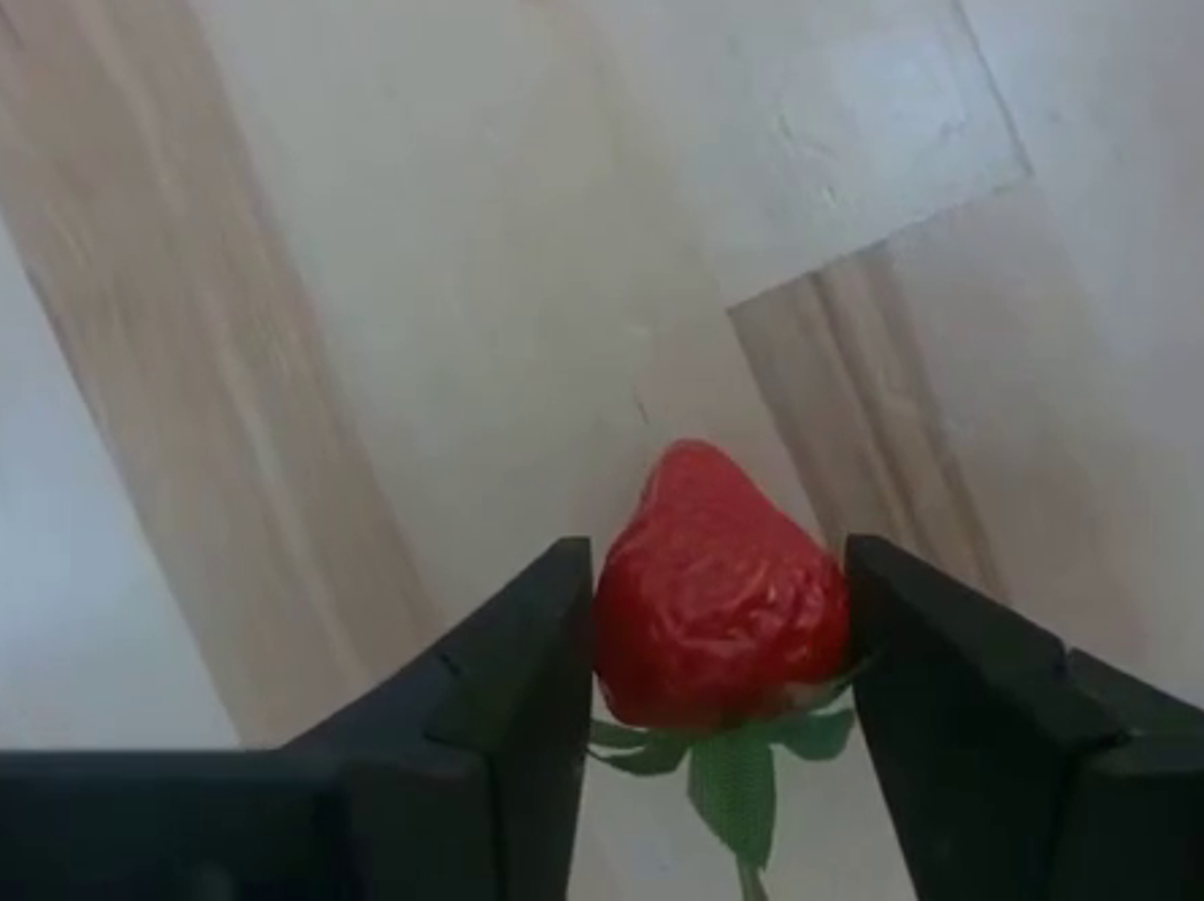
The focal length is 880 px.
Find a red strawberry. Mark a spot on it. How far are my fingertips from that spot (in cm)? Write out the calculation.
Where the fingertips would meet: at (723, 570), depth ≈ 10.9 cm
Red strawberry: at (721, 612), depth ≈ 9.1 cm
Ahead = object depth - fingertip depth = 9.1 - 10.9 = -1.8 cm
Right of the fingertips ≈ -0.2 cm
Down from the fingertips ≈ 0.1 cm
Distance = √(ahead² + right² + down²) = √((-1.8)² + (-0.2)² + 0.1²) = 1.8 cm
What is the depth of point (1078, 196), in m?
0.114
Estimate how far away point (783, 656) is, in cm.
9.0
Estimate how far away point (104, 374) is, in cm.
12.7
